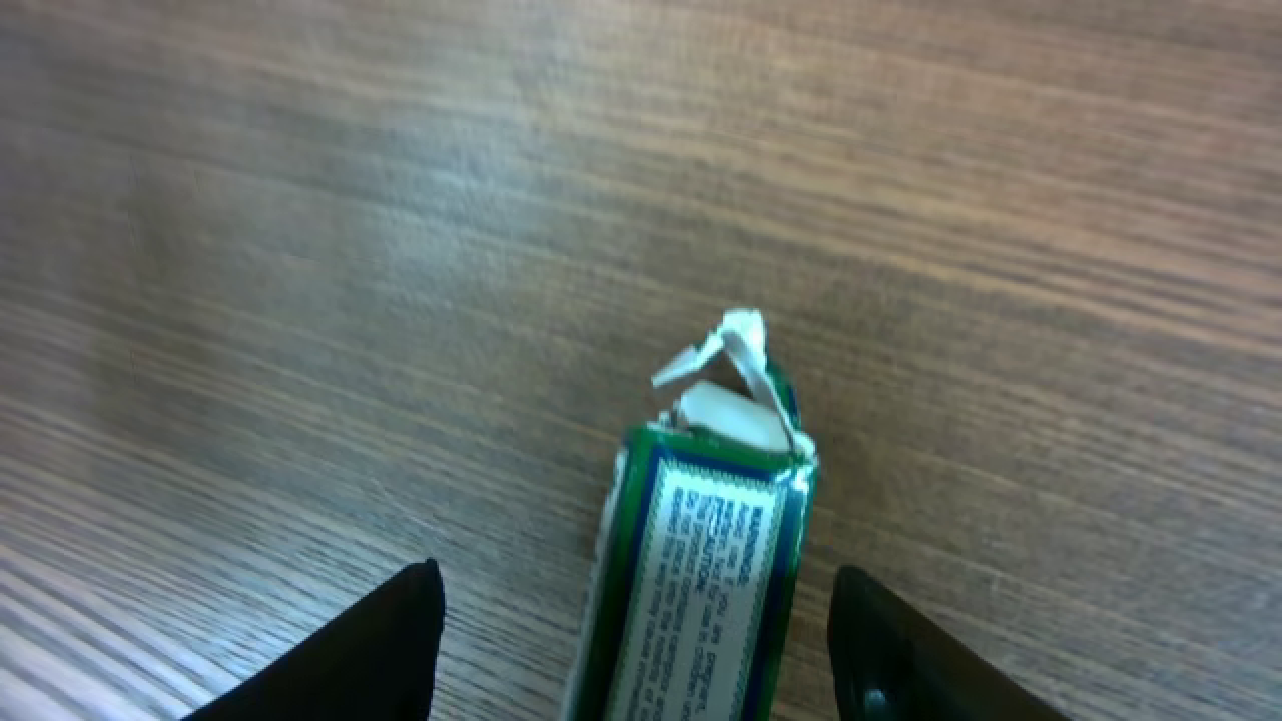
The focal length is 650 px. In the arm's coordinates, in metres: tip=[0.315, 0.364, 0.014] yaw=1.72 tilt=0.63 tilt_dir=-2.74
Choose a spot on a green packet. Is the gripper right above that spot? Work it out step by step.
Green packet: pixel (706, 517)
Where the gripper would land: (633, 596)
Offset right in the picture ≈ 0.012 m
Offset up in the picture ≈ 0.011 m
Picture right, in the arm's axes = (cos(yaw), sin(yaw)) = (cos(1.72), sin(1.72)) = (-0.149, 0.989)
Picture up, in the arm's axes = (-sin(yaw), cos(yaw)) = (-0.989, -0.149)
Move = offset right · picture right + offset up · picture up = 0.012 · (-0.149, 0.989) + 0.011 · (-0.989, -0.149) = (-0.013, 0.010) m
Goal = tip + move = (0.315, 0.364) + (-0.013, 0.010) = (0.302, 0.374) m
Length of the move = √((-0.013)² + 0.010²) = 0.016 m
Lined up (within 0.02 m)? 0.016 < 0.02, so yes
